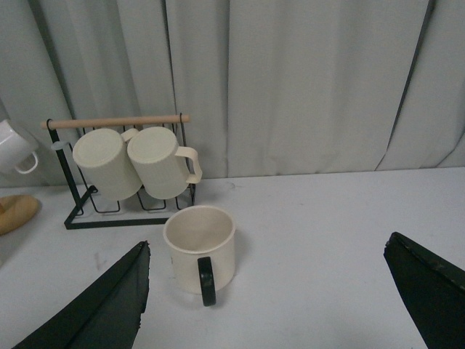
How far away along the pointing direction is the cup near x=182, y=262 from the gripper fingertips? Measure in centimetres. No need to be exact. Tell me briefly.
I'd say 18 centimeters.
From the end effector's own viewpoint, up or down to point at the cup near x=182, y=262? Tell me briefly.
Down, in the image.
The cup near x=182, y=262, left or right of the fingertips, and how much? Measure in centimetres. No need to be exact. Tell me briefly.
Best guess: 7 centimeters to the left.
